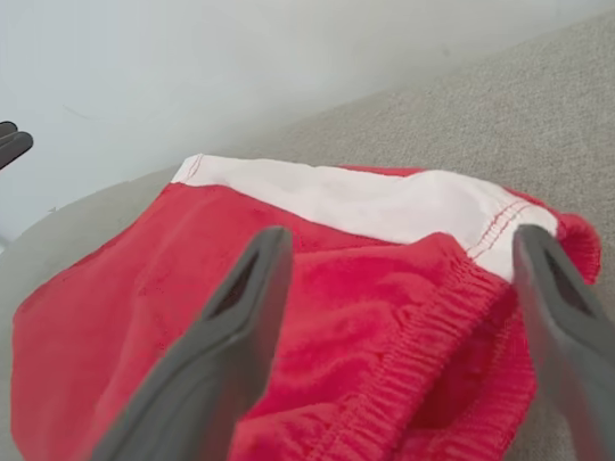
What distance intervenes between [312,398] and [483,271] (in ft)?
0.184

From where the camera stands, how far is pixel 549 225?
13.8cm

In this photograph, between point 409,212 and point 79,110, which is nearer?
point 409,212

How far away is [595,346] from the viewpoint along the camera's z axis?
0.074m

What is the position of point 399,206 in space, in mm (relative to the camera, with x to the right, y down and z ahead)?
(31, -8, 186)

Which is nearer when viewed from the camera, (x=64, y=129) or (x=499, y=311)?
(x=499, y=311)

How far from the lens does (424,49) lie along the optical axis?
0.462 meters

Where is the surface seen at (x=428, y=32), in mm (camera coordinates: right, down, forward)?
(99, -165, 445)

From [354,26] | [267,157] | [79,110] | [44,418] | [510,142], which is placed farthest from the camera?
[79,110]

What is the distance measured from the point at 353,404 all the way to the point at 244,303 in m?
0.060

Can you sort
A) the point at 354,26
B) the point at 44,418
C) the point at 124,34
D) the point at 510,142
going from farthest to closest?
the point at 124,34
the point at 354,26
the point at 44,418
the point at 510,142

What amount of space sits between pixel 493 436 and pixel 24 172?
0.882 metres

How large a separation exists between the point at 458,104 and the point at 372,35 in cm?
22.4

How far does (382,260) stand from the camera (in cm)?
17.0

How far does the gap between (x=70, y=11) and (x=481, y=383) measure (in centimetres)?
57.4

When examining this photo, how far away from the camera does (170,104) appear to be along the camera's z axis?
63.9 cm

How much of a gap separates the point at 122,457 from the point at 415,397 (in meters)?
0.078

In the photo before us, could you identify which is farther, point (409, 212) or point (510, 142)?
point (510, 142)

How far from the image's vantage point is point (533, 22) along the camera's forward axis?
40.4cm

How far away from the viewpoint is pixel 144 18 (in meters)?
0.547

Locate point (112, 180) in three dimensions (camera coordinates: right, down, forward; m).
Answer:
(-0.260, -0.069, 0.812)

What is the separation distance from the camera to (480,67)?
295mm

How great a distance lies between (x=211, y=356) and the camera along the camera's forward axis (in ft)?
0.272
